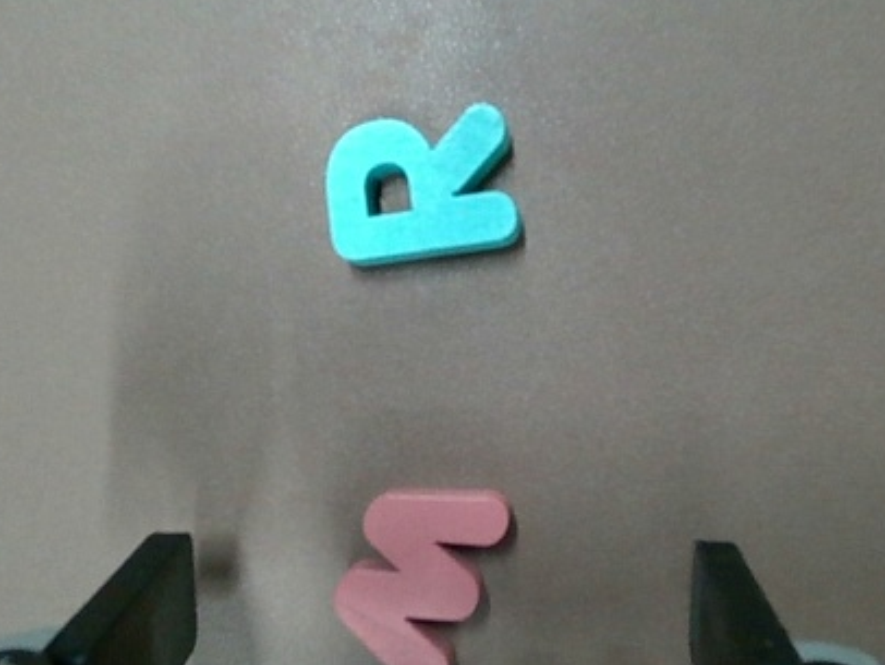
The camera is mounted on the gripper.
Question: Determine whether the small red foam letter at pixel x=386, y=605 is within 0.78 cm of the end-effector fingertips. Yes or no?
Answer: no

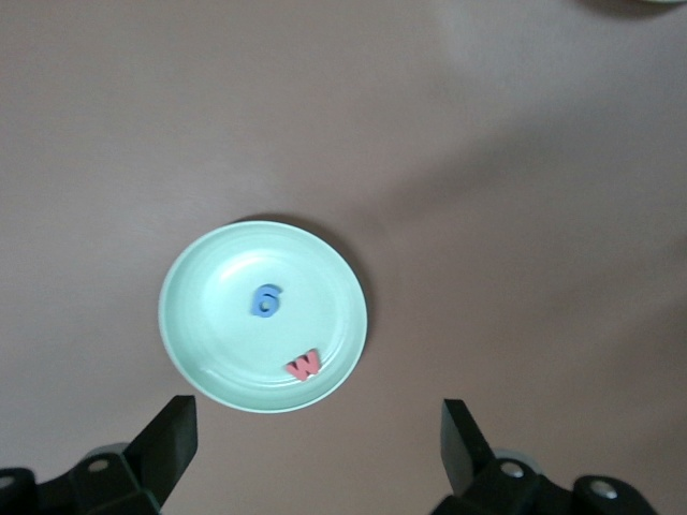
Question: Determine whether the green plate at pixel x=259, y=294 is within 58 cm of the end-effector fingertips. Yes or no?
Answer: yes

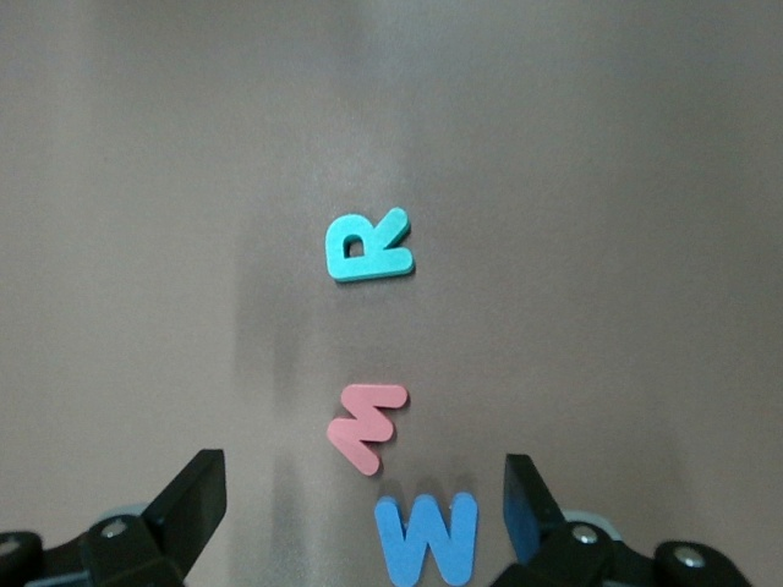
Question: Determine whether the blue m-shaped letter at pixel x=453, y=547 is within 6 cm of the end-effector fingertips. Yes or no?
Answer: yes

